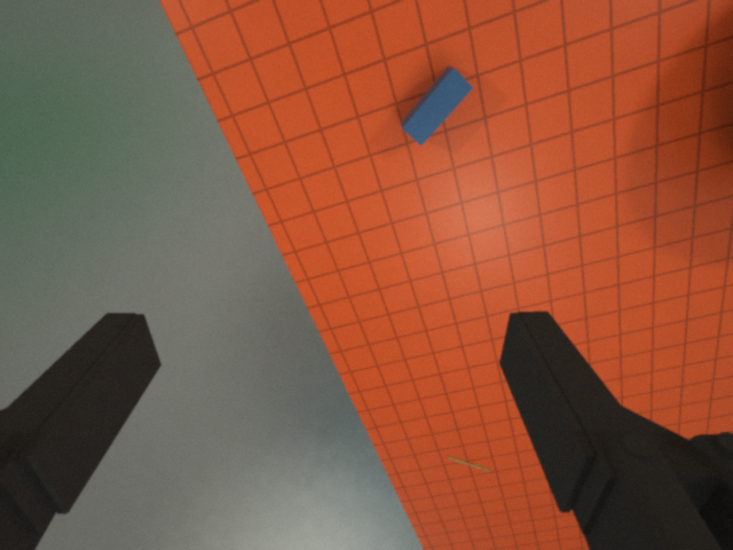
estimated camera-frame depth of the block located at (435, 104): 260 millimetres.
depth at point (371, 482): 1670 millimetres.
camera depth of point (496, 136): 292 millimetres.
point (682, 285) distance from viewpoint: 348 millimetres.
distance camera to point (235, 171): 1038 millimetres.
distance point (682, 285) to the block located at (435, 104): 270 millimetres.
